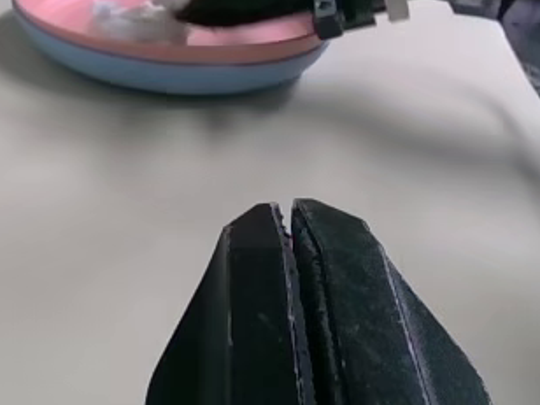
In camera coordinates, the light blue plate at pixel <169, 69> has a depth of 32.9 cm.
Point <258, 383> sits 6.2 cm from the camera.
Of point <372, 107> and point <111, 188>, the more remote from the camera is point <372, 107>.
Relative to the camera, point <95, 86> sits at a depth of 35.3 cm.
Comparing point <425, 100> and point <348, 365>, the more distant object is point <425, 100>.
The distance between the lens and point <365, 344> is 6.7 cm.
